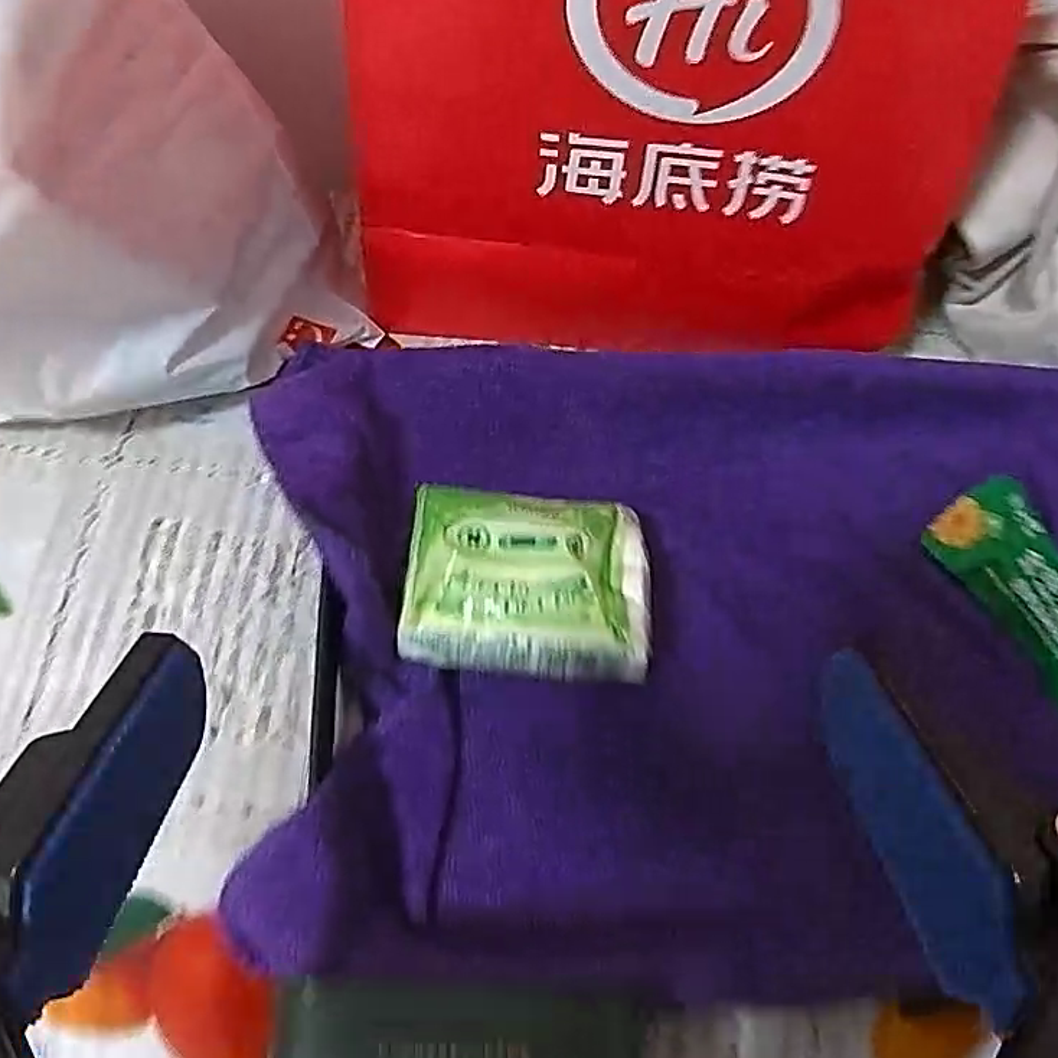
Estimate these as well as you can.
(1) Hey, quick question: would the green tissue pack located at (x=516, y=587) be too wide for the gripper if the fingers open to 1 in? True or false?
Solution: True
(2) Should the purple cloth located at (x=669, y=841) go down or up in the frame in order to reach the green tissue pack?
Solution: Up
